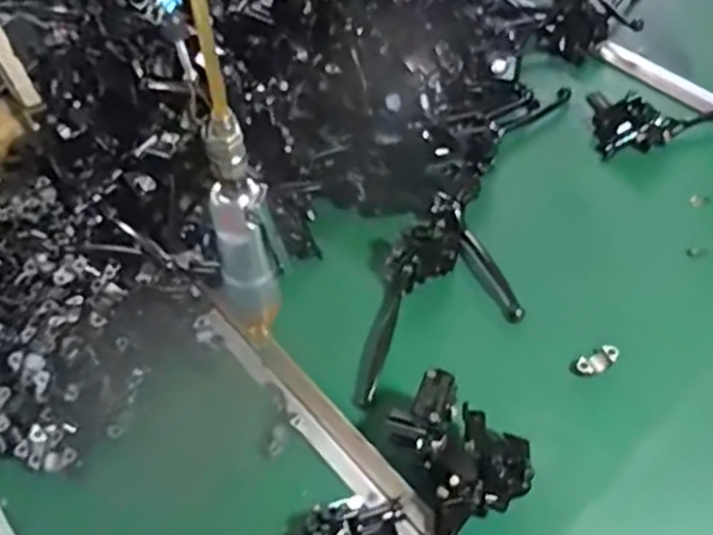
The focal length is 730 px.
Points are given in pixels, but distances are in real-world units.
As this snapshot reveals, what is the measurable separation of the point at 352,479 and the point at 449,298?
0.760 feet

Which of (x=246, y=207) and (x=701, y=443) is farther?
(x=701, y=443)

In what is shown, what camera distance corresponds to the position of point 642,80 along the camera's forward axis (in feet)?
3.21

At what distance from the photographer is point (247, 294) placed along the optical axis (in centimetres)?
59.0

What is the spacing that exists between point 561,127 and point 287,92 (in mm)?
361

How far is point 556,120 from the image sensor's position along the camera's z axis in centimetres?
95.5

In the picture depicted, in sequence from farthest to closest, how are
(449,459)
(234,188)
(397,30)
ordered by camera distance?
(397,30) > (449,459) > (234,188)

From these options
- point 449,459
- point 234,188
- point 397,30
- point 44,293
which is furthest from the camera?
point 397,30

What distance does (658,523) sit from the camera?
2.108ft

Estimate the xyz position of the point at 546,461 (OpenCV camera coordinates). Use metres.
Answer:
(0.180, 0.183, 0.697)

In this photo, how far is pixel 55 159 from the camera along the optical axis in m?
0.93

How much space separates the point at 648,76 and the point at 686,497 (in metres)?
0.58

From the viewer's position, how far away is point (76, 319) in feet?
2.63

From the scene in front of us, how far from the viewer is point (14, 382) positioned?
78.8 cm

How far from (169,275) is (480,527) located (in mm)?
402

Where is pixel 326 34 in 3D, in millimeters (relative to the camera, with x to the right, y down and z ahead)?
(-43, -331, 1029)

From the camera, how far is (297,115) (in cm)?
92.5

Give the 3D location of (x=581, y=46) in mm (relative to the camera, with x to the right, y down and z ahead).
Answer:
(321, -315, 1016)

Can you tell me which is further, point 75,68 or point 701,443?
point 75,68

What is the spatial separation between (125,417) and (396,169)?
15.94 inches

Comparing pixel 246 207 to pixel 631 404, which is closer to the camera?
pixel 246 207

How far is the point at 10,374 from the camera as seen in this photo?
0.79 metres

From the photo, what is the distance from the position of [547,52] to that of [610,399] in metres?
0.53
